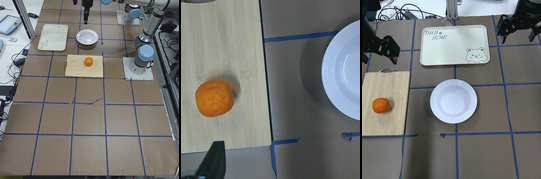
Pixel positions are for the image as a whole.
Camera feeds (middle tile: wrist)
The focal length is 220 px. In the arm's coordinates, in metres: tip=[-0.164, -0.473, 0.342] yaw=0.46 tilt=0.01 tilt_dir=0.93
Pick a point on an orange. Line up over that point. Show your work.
Orange: pixel (215, 98)
Going straight down, the gripper lands at: (277, 76)
Offset right in the image ≈ -0.124 m
Offset up in the image ≈ -0.029 m
Image right, in the arm's axes = (cos(yaw), sin(yaw)) = (cos(0.46), sin(0.46)) = (0.896, 0.444)
Image up, in the arm's axes = (-sin(yaw), cos(yaw)) = (-0.444, 0.896)
Move = offset right × image right + offset up × image up = -0.124 × (0.896, 0.444) + (-0.029) × (-0.444, 0.896) = (-0.098, -0.081) m
New position = tip + move = (-0.164, -0.473) + (-0.098, -0.081) = (-0.262, -0.554) m
Distance to move = √((-0.098)² + (-0.081)²) = 0.127 m
Lined up already (within 0.02 m)? 0.127 ≥ 0.02, so no
